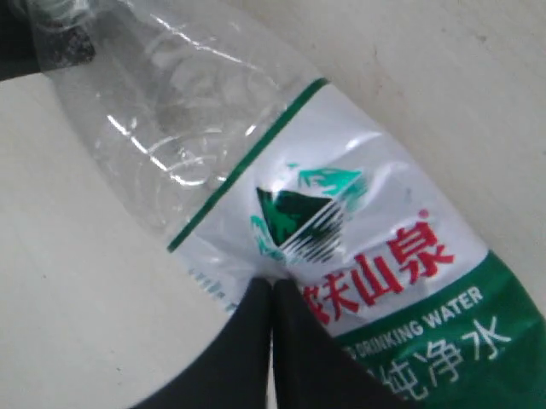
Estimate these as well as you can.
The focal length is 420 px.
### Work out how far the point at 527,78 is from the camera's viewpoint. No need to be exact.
Roughly 9 cm from the viewpoint.

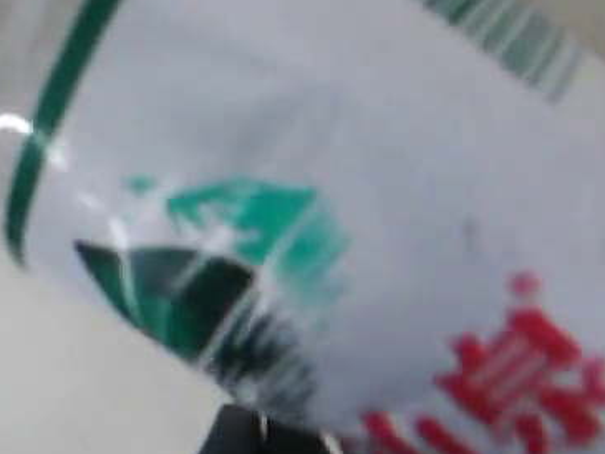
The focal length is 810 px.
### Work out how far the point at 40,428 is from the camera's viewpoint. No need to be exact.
Roughly 17 cm from the viewpoint.

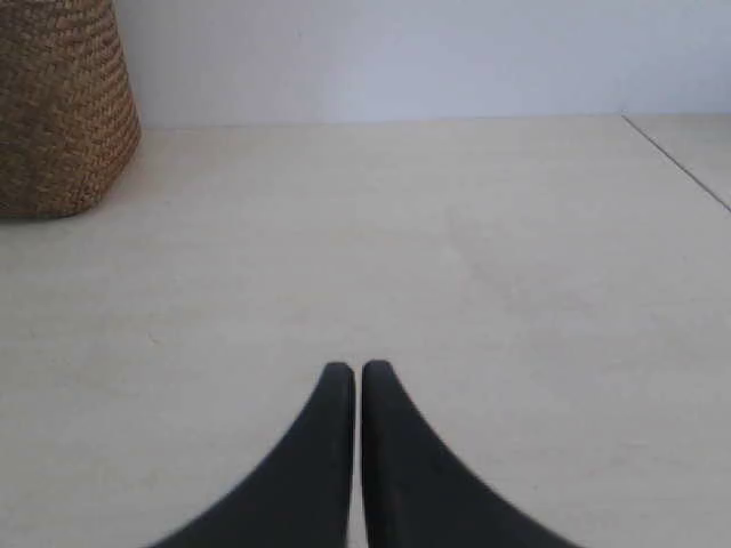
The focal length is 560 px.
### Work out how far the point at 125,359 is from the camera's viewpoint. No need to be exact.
Roughly 35 cm from the viewpoint.

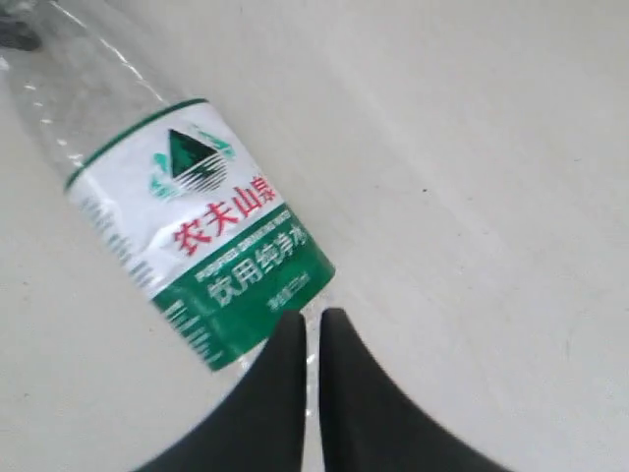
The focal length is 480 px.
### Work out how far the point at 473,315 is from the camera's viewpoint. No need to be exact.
Roughly 23 cm from the viewpoint.

